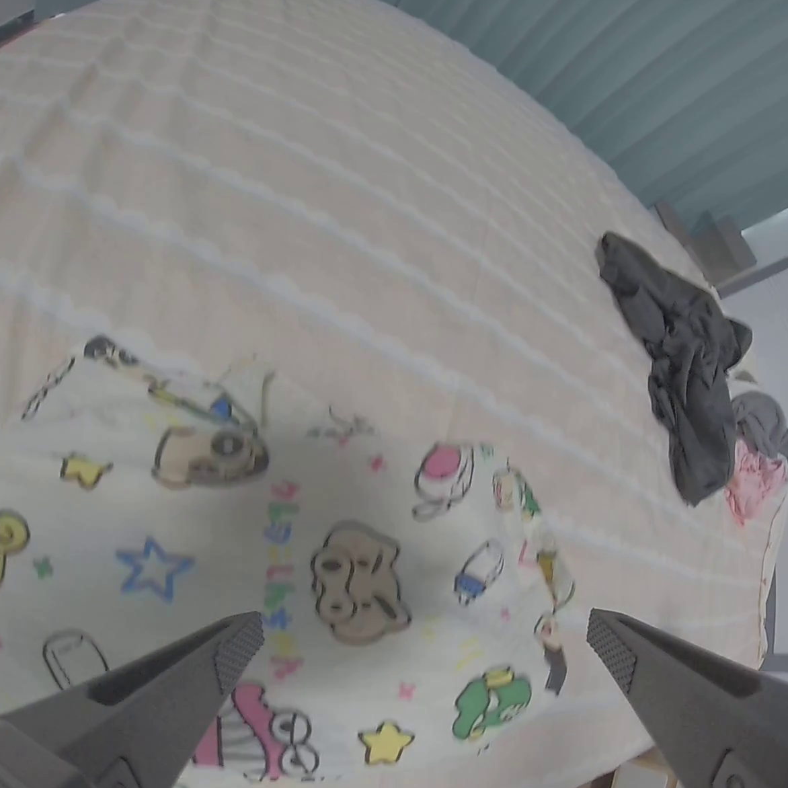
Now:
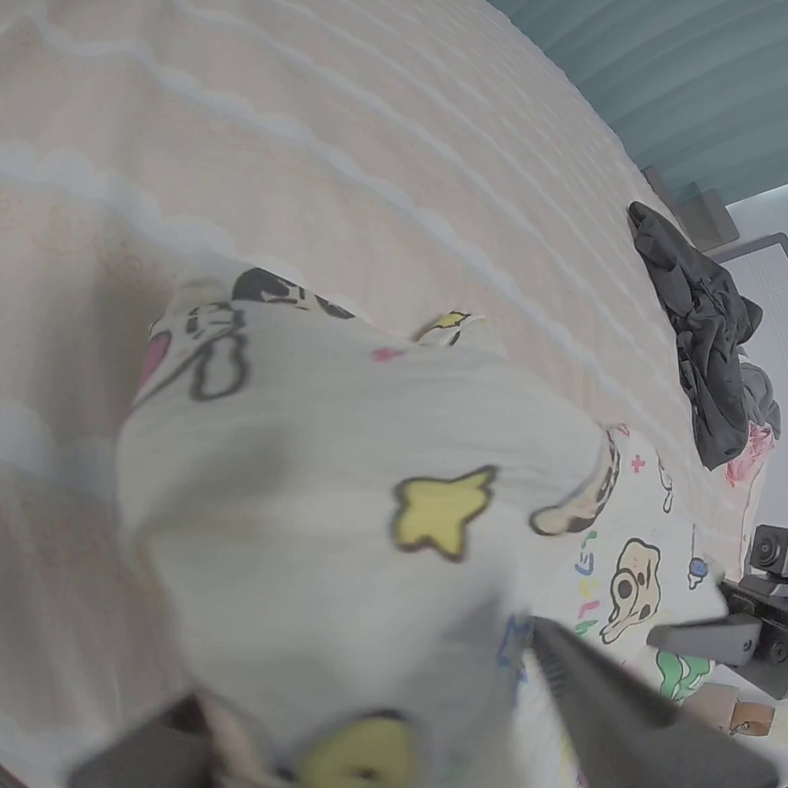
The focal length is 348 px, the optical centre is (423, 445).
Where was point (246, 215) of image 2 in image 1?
[128, 302]
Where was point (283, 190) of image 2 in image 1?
[156, 280]
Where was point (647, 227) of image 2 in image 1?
[612, 255]
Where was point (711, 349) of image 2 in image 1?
[690, 375]
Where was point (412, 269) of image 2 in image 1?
[248, 324]
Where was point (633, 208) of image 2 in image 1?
[605, 238]
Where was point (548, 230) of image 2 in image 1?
[441, 270]
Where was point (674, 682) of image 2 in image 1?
[476, 715]
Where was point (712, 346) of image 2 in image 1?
[690, 372]
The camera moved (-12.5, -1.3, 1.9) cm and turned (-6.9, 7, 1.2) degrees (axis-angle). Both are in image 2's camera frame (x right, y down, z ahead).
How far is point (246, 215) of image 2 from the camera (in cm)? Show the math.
Same point in image 1: (128, 302)
Lens distortion: too large to triangulate
Depth ~ 10.2 cm
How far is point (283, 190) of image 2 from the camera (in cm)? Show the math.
Same point in image 1: (156, 280)
Lens distortion: too large to triangulate
Depth ~ 11.1 cm
